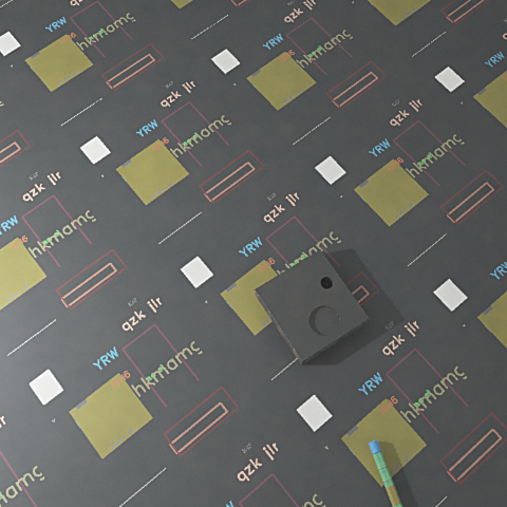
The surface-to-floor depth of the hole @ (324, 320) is 0.3 cm.
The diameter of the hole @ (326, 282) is 1.4 cm.
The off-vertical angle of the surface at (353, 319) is 89°.
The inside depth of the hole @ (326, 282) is 1.4 cm.
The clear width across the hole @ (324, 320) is 3.3 cm.
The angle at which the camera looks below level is 70°.
